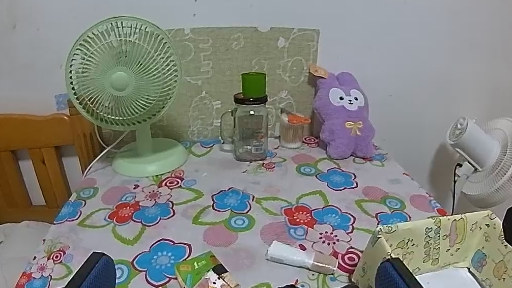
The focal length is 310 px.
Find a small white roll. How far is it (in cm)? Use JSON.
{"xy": [299, 254], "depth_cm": 40.3}
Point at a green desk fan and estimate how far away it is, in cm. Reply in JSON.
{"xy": [125, 95], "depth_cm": 52.0}
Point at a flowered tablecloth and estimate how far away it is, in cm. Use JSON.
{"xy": [240, 217], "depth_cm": 51.1}
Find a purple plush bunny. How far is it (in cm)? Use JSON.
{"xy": [344, 115], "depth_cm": 69.6}
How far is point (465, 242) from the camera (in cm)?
33.6
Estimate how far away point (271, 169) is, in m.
0.66
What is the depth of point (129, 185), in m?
0.61
